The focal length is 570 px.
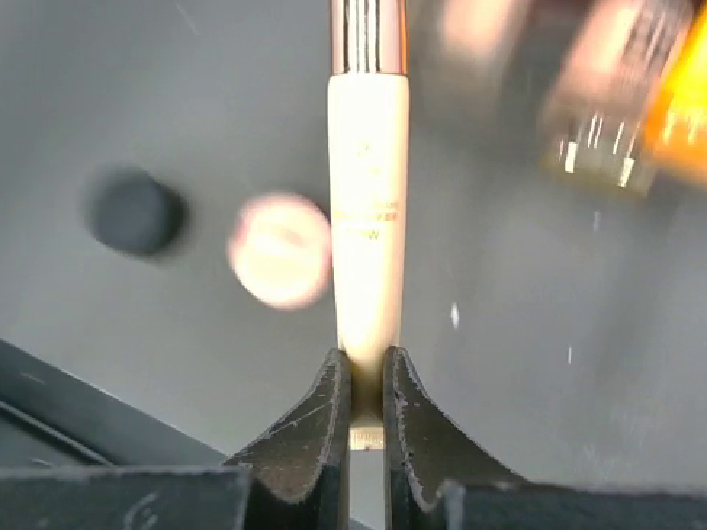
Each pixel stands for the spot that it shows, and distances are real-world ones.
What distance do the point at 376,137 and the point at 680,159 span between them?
150 mm

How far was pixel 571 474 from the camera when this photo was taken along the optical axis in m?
0.276

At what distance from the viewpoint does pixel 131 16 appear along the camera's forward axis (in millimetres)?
381

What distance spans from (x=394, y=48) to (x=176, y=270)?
252mm

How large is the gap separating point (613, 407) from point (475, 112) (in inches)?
6.94

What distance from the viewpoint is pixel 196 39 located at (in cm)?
36.8

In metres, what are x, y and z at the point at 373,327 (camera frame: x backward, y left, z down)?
(-0.131, -0.005, 0.014)

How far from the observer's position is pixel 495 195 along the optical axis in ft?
1.022

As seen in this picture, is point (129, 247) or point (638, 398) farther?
point (129, 247)

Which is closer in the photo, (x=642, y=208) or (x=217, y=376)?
(x=642, y=208)

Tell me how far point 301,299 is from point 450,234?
89mm

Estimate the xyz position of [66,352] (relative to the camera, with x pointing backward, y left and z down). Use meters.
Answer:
(-0.343, 0.170, 0.052)

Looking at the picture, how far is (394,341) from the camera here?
0.135 meters

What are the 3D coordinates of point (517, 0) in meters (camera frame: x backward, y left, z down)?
(-0.214, -0.062, -0.100)

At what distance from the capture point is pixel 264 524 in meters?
0.035

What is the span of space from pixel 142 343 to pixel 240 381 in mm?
64

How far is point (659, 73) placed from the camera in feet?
0.661

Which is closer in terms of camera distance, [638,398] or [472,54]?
[472,54]

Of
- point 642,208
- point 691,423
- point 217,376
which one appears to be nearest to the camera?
point 691,423

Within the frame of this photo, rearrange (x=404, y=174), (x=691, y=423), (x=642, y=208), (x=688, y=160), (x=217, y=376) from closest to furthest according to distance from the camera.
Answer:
(x=404, y=174)
(x=688, y=160)
(x=691, y=423)
(x=642, y=208)
(x=217, y=376)

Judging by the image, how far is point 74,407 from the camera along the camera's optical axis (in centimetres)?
34.3

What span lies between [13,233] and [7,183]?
0.034 metres

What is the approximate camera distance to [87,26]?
1.264 ft
